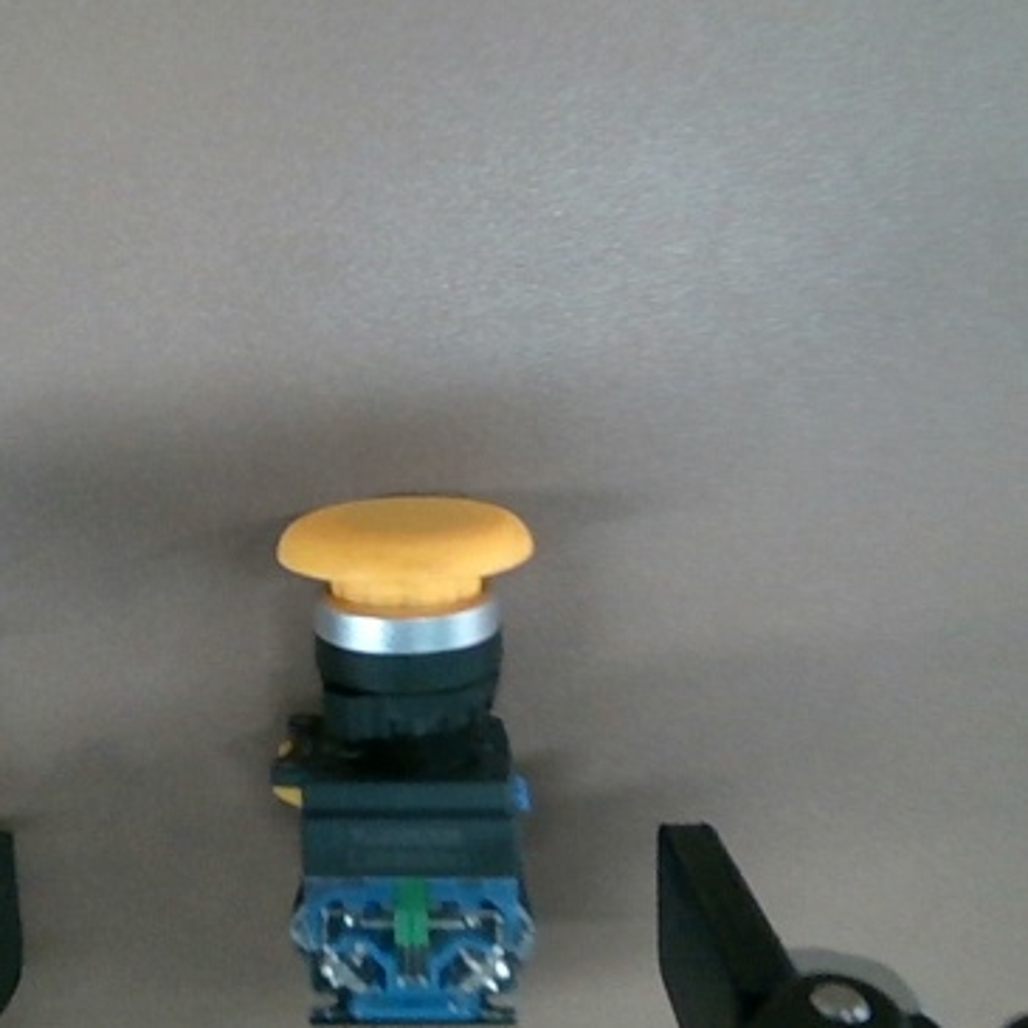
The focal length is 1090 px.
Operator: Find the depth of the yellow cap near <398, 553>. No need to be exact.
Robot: 0.16 m, roughly.
